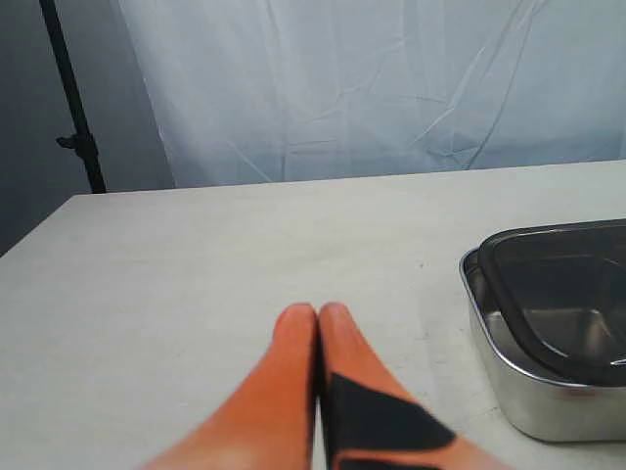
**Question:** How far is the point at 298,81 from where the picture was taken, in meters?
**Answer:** Approximately 0.713 m

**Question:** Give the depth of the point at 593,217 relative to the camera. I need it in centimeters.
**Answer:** Approximately 54.5 cm

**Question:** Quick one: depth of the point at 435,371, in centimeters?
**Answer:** Approximately 37.0 cm

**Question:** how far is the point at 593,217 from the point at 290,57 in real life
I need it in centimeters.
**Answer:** Approximately 44.2 cm

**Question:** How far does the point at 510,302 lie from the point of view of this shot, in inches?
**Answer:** Approximately 12.9 in

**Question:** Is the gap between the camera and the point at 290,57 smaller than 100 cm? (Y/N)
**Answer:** Y

